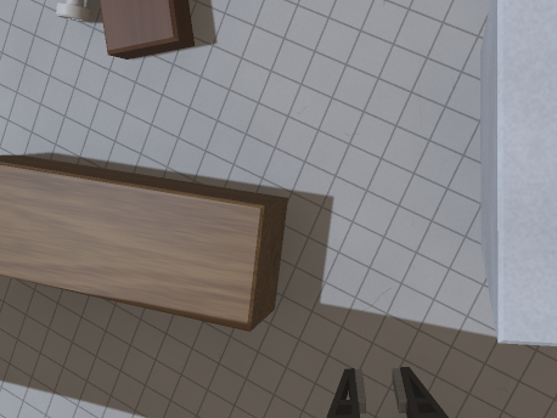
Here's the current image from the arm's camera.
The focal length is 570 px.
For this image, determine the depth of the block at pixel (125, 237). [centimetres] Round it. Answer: 18 centimetres.
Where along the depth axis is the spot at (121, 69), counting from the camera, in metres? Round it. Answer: 0.20 metres.
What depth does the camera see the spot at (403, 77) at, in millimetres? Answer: 174 millimetres.
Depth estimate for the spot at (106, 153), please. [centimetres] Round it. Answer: 21 centimetres.
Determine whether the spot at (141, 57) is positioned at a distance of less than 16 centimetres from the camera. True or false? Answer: False.
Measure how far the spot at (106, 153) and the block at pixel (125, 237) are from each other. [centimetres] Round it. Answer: 4 centimetres.
